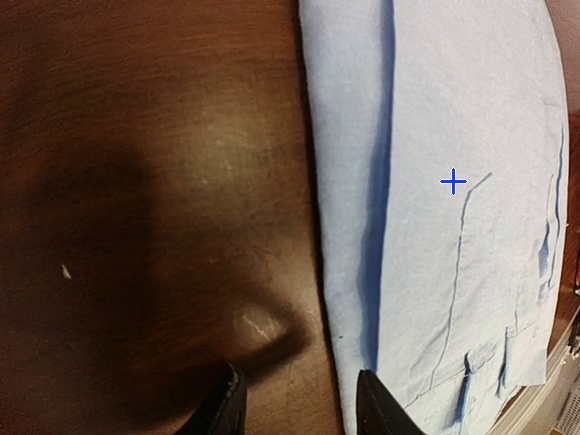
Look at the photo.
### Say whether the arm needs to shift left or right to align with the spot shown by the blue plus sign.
right

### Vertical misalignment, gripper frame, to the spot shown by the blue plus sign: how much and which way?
0.056 m up

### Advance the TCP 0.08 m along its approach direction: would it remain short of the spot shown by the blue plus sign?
no

